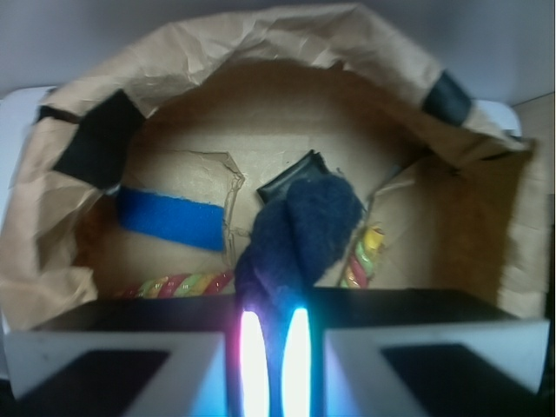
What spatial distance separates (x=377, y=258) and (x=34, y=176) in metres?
0.214

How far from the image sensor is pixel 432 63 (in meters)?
0.113

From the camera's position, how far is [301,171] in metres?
0.207

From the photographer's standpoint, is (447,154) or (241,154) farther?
(241,154)

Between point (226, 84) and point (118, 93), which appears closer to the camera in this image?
point (118, 93)

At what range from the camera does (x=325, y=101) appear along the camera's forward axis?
0.199 meters

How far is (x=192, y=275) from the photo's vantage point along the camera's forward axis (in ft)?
0.656

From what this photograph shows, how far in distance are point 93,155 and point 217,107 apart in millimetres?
106

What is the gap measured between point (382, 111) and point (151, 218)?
177 millimetres

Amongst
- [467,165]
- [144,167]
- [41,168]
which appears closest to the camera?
[41,168]

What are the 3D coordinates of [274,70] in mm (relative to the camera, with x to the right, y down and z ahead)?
(6, -90, 180)

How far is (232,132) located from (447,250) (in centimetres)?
18.8

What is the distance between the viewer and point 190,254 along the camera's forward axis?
7.95 inches

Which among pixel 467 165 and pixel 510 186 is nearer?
pixel 510 186

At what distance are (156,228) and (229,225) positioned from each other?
50 mm

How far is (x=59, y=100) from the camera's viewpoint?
9.7 centimetres

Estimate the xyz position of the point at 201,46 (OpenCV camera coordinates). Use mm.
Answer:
(-25, -66, 111)

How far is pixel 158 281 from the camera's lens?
0.657 feet

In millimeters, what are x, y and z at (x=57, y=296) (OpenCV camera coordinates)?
(-79, 32, 105)

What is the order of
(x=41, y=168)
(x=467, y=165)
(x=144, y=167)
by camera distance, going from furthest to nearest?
1. (x=144, y=167)
2. (x=467, y=165)
3. (x=41, y=168)

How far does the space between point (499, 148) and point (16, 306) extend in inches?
8.01

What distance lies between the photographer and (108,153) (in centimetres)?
11.1

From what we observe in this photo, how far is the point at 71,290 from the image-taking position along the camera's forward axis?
10.7 cm
